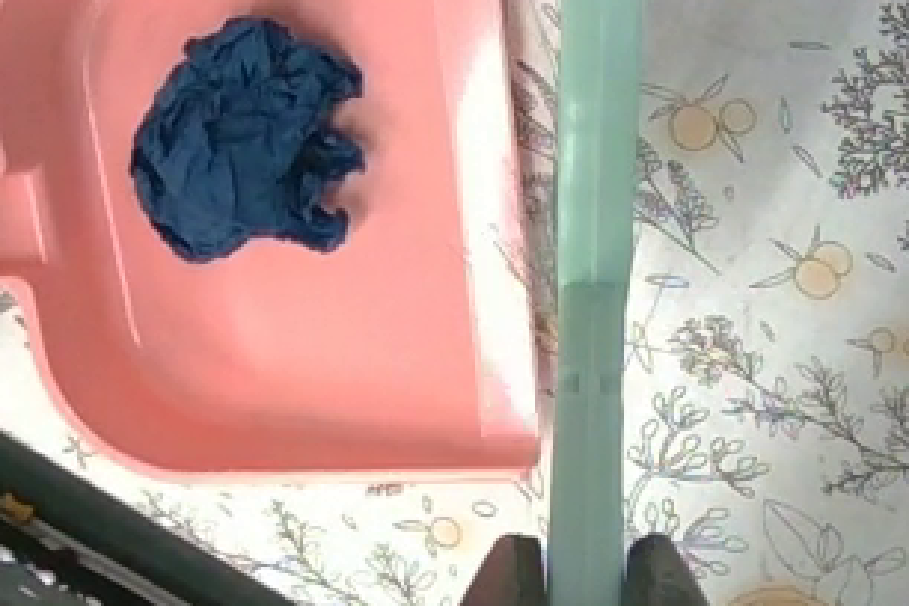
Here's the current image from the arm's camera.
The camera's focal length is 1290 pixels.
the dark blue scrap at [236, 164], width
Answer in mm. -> 52 millimetres
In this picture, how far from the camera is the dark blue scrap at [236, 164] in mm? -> 317 millimetres
